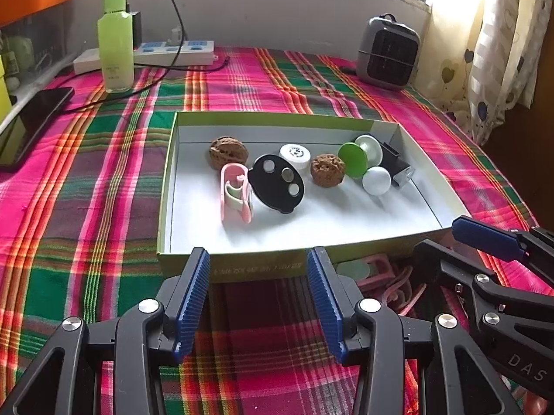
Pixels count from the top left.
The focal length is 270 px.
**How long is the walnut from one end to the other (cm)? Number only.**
3.3

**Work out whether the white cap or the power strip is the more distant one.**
power strip

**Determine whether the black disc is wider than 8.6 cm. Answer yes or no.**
No

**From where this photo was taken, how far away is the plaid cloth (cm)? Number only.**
16.3

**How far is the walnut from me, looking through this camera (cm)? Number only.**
21.0

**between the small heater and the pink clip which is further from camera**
small heater

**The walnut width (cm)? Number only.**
2.2

